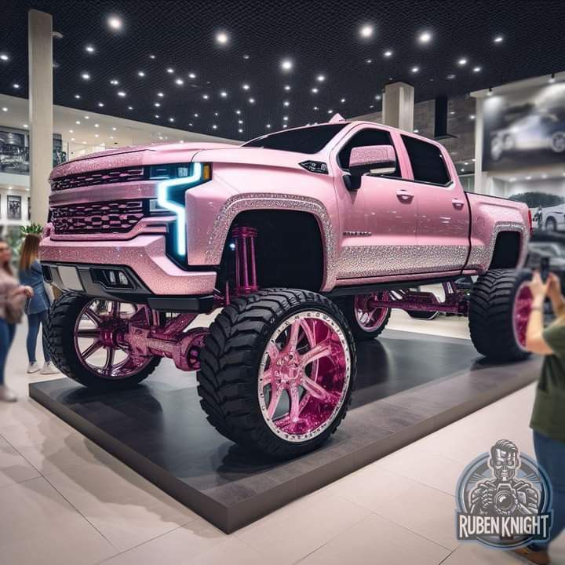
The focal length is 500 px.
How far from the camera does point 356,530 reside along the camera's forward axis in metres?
2.17

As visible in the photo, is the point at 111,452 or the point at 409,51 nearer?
the point at 409,51

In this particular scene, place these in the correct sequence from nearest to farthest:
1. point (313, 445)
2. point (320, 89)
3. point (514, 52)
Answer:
point (514, 52)
point (313, 445)
point (320, 89)

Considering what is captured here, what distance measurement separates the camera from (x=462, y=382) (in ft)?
13.0

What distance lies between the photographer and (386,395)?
12.3 feet

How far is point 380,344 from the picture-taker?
19.1ft

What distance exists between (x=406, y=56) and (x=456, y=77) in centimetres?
180

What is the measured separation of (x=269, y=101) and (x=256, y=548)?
13079mm

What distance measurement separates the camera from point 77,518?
7.57ft

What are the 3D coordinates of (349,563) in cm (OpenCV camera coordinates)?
(26, 109, 193)

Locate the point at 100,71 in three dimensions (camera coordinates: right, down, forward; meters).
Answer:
(-4.33, -5.05, 11.84)

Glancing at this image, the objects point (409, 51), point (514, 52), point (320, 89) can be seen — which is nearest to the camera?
point (514, 52)

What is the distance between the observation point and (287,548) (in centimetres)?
208

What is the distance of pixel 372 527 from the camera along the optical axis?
2166 mm

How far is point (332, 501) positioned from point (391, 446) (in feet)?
2.19

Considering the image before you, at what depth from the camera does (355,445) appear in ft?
9.22

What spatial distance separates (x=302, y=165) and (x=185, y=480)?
1818 millimetres

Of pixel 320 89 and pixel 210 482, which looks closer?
pixel 210 482

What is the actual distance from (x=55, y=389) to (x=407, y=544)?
3038 millimetres

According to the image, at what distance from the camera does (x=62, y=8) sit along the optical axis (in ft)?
28.0

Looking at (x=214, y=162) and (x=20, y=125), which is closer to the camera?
(x=20, y=125)

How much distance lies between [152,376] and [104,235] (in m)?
2.31

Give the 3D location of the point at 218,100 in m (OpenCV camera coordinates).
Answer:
(-1.78, -5.06, 13.81)
